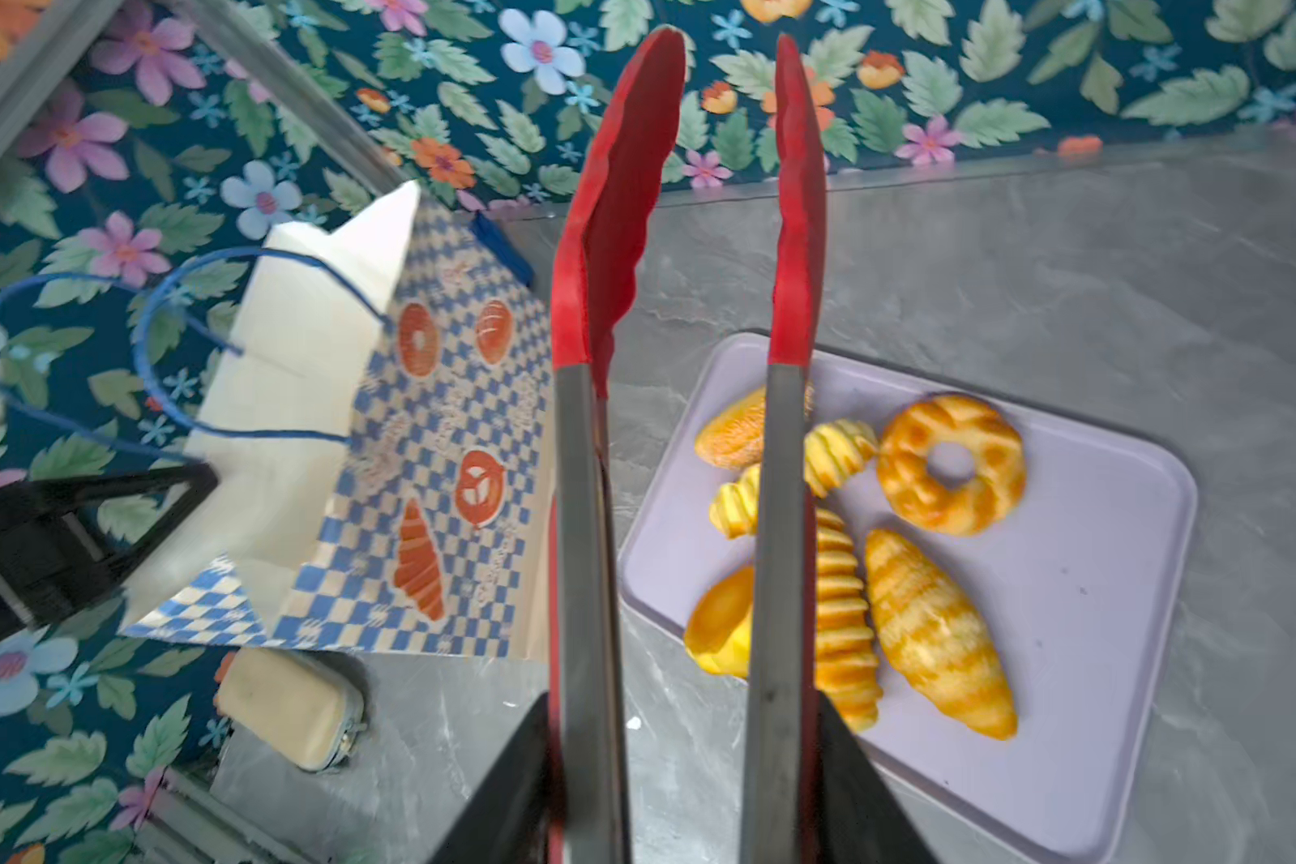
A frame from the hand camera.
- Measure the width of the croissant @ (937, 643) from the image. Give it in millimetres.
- 64 mm.
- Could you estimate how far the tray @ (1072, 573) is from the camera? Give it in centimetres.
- 38.1 cm.
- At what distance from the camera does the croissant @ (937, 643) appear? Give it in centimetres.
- 35.6 cm.
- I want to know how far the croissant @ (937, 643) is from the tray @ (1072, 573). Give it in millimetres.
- 114 mm.
